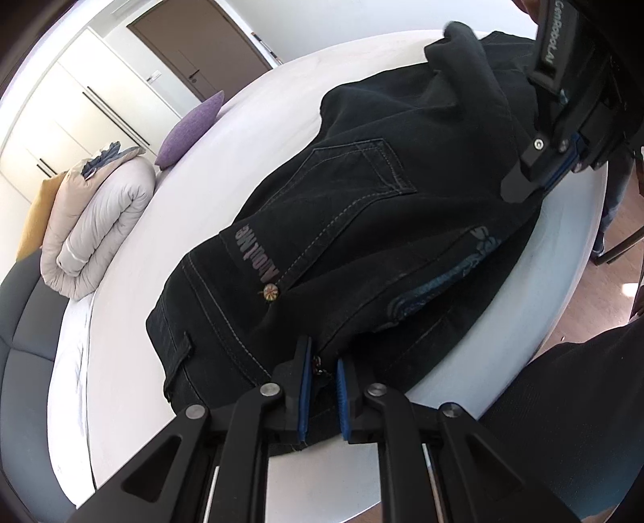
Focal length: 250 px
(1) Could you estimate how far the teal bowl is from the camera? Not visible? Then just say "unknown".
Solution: unknown
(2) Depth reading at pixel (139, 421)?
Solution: approx. 24.8 centimetres
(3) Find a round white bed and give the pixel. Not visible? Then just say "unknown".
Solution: (132, 322)
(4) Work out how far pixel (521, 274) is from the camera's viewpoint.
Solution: approx. 10.0 centimetres
